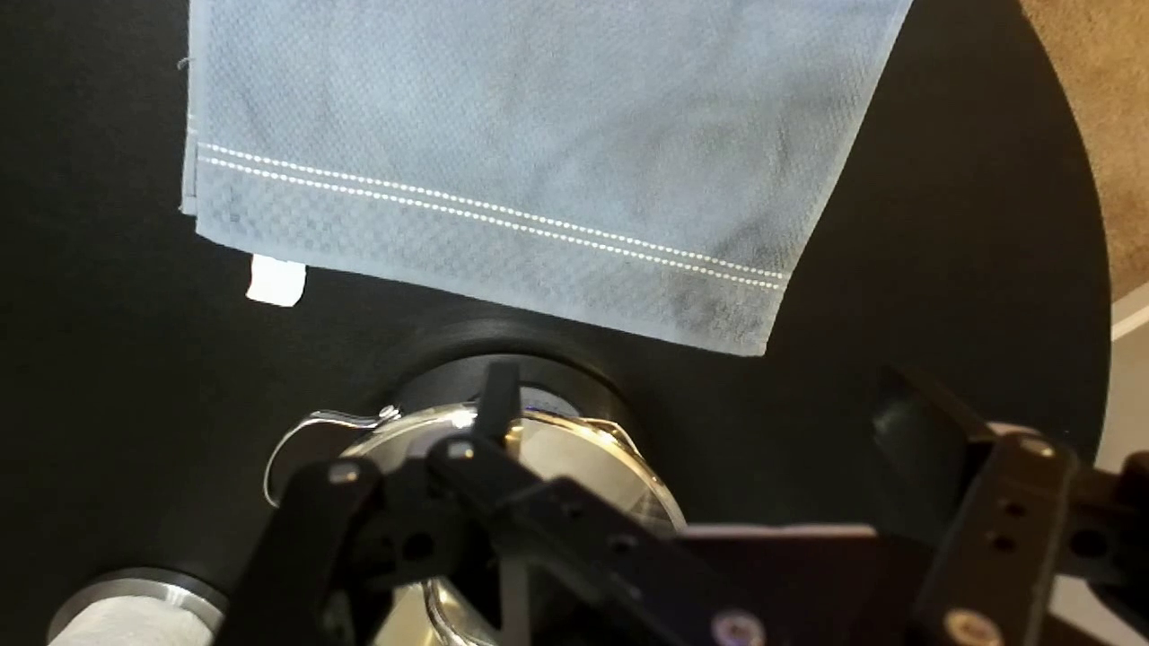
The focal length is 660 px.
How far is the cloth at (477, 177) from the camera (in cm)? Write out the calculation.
True size: about 43.5 cm
Opposite edges: (184, 177), (836, 177)
Size in the image = 836 - 184 = 652 px
Depth = focal length * true size / size in the image = 660 * 43.5 / 652 = 44.0 cm
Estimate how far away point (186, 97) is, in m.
0.42
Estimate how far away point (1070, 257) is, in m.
0.47
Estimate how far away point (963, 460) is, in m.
0.13
